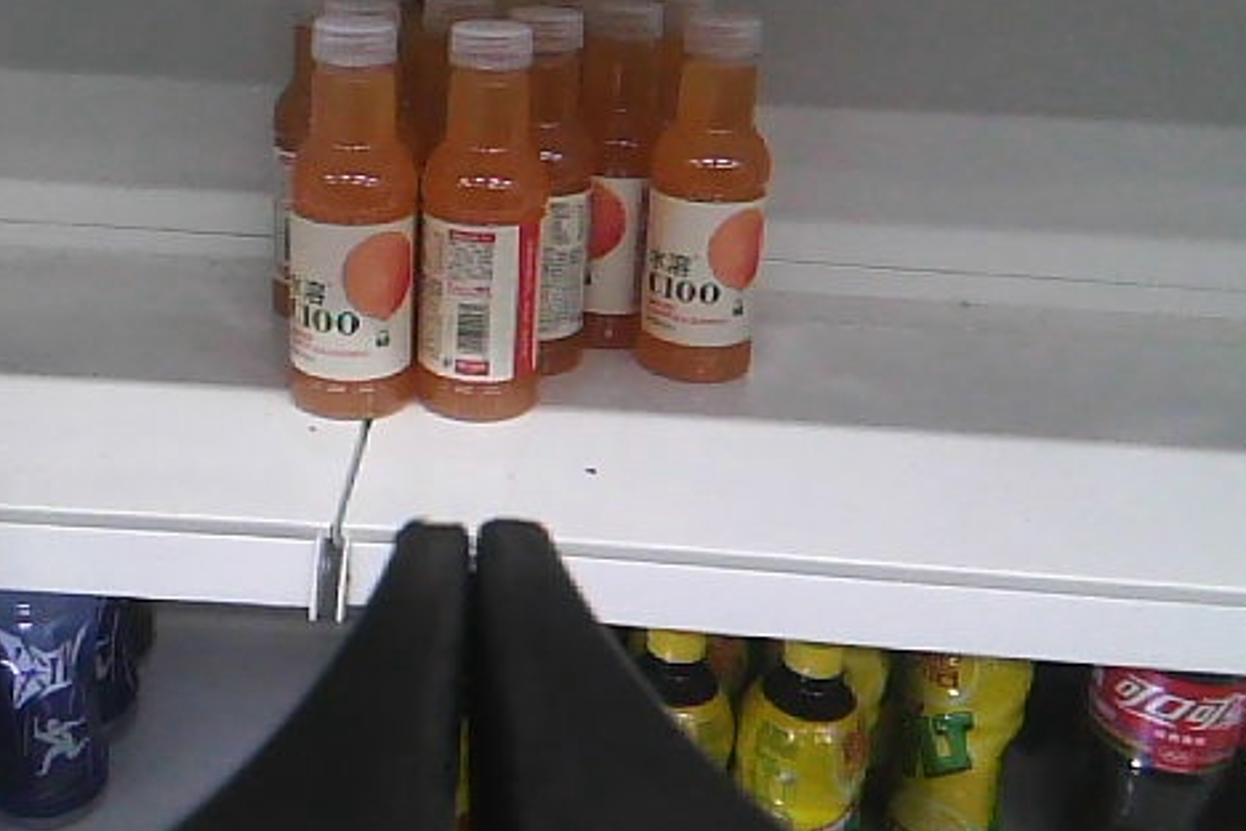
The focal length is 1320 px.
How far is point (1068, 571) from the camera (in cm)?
56.2
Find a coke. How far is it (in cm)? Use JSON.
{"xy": [1164, 755], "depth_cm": 72.7}
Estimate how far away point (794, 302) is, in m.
0.846
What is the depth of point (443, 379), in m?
0.666
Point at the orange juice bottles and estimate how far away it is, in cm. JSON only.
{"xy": [493, 214], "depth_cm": 63.2}
